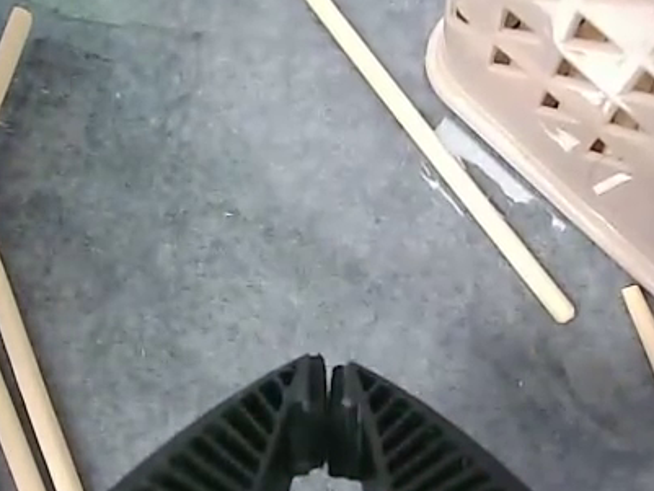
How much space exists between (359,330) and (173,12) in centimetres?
10.8

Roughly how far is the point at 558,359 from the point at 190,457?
11.4cm

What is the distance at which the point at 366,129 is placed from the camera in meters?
0.206

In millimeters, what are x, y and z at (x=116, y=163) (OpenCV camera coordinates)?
(-57, -22, 208)

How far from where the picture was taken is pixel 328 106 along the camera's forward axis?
20.8 cm

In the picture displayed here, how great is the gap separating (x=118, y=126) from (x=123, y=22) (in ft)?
0.106

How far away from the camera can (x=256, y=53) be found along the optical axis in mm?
214

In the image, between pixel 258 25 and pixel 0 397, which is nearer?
pixel 0 397

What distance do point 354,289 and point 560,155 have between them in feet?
0.205

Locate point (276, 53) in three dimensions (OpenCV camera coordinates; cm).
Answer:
(-1.4, -5.5, 21.4)

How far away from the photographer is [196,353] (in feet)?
0.633

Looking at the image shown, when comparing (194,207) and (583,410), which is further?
(194,207)

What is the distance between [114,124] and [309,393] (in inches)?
4.72

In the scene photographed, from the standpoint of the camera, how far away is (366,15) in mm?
215

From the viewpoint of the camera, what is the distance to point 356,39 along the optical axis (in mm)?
211

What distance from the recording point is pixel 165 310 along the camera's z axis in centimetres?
19.6

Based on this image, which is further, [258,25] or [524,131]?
[258,25]

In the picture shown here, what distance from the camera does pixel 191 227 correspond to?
0.662ft

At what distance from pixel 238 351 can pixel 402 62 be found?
93 mm

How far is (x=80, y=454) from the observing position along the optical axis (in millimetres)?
188

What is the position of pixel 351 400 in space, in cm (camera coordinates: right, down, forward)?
(0.4, 2.5, 12.0)
